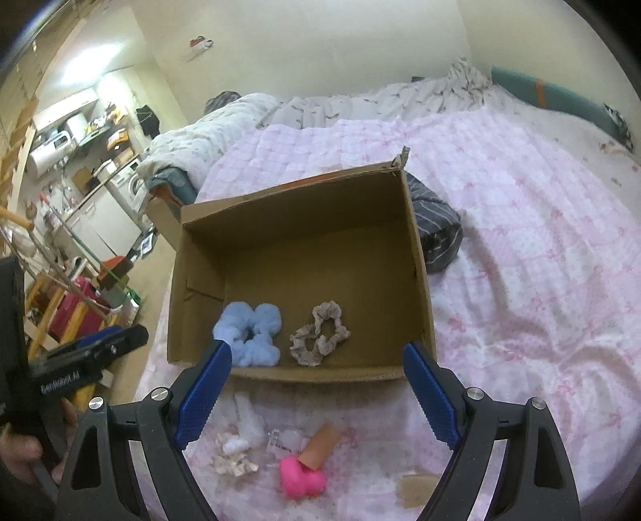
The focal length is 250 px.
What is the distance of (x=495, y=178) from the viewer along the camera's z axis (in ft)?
1.20

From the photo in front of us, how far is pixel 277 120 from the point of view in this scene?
2.717 ft

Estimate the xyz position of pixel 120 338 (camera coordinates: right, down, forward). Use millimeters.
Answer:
(-151, 46, 140)

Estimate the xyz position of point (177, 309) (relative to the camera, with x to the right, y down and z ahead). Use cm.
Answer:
(-17.2, 3.8, 26.4)

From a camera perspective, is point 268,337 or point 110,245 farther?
point 110,245

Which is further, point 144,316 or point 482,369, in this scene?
point 144,316

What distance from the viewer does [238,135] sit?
76.4 centimetres

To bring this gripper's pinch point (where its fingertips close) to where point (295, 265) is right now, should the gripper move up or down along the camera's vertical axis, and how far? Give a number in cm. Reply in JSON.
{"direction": "up", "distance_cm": 5.4}

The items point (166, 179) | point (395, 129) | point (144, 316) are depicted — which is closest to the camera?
point (166, 179)

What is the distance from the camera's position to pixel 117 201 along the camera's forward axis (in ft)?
6.29

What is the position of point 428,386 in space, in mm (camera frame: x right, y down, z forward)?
(42, 42, 82)

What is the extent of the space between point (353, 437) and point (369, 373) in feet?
0.26

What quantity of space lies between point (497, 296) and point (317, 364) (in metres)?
0.23

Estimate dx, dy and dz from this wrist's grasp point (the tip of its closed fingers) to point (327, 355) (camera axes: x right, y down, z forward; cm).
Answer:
(0.9, 5.1, 14.2)

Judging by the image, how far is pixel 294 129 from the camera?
81.1 centimetres

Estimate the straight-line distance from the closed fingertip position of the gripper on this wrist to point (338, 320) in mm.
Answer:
149

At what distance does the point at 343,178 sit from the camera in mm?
219

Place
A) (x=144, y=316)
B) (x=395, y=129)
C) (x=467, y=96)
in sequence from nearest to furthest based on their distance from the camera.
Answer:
(x=395, y=129)
(x=467, y=96)
(x=144, y=316)

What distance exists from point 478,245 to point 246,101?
119.9 centimetres

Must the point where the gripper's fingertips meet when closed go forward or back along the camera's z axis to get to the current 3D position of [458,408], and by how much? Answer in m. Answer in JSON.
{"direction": "back", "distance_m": 0.066}

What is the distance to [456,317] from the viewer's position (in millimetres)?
249

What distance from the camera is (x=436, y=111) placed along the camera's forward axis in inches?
30.18

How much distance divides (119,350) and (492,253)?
413 millimetres

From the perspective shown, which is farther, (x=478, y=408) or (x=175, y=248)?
(x=175, y=248)

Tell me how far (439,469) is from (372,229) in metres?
0.28

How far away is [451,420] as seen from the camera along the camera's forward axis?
6.1cm

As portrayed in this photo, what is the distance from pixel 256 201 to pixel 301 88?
1475 mm
